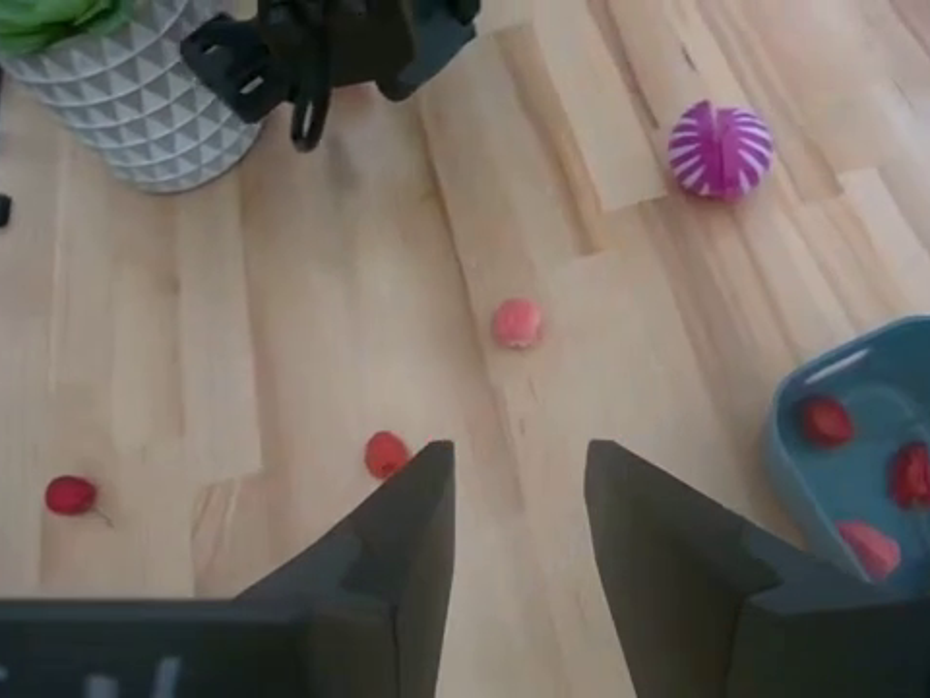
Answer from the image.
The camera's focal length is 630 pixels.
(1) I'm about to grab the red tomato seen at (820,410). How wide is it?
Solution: 2.4 cm
